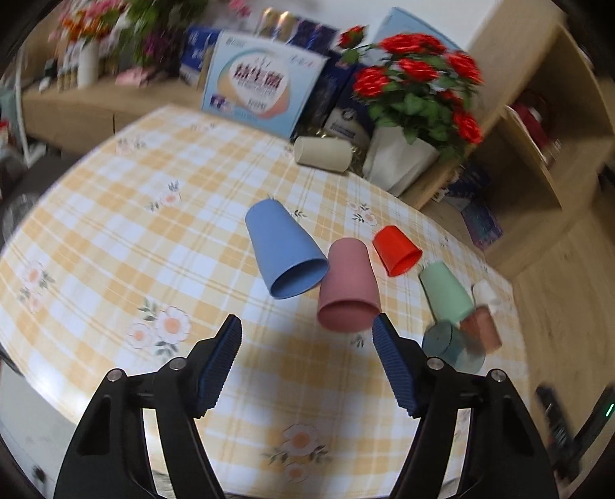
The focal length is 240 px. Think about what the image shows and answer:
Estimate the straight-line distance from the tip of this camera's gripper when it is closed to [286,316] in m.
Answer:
0.14

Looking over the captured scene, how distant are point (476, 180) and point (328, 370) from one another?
34.27 inches

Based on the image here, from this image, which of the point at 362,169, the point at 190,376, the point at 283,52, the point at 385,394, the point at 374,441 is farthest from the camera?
the point at 362,169

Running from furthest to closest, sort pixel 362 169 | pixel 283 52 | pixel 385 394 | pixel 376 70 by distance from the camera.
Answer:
pixel 362 169 > pixel 283 52 > pixel 376 70 > pixel 385 394

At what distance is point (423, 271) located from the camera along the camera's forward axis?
0.38m

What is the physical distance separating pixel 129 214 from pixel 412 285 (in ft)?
1.49

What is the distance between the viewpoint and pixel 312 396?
8.61 inches

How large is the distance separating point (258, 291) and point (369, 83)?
0.42 m

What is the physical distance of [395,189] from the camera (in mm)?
555

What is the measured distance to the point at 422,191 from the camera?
1.718 feet

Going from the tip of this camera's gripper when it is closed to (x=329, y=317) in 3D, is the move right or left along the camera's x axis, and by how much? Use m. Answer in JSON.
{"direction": "right", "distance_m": 0.029}

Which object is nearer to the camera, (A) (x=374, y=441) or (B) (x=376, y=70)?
(A) (x=374, y=441)

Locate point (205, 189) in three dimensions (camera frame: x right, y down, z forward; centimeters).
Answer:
(-15.0, -9.9, 32.4)

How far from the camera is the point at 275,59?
406 millimetres

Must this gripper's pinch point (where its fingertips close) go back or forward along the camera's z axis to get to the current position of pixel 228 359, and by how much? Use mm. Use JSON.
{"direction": "back", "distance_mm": 46}

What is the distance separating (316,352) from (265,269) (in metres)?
0.11

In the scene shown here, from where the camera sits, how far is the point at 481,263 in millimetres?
595

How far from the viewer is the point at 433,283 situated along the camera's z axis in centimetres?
35.8

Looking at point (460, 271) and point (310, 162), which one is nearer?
point (310, 162)

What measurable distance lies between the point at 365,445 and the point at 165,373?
9.99 inches

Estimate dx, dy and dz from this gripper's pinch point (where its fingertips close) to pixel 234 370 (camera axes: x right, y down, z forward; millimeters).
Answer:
(-70, 79, 75)

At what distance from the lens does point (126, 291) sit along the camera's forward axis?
0.650 feet

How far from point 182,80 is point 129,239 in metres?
0.77

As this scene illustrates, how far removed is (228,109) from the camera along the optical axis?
51.8cm

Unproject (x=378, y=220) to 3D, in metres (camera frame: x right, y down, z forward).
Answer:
(0.145, -0.069, 0.454)

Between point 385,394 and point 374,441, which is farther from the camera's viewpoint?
point 385,394

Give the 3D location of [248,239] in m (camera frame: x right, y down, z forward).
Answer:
(-0.074, -0.020, 0.303)
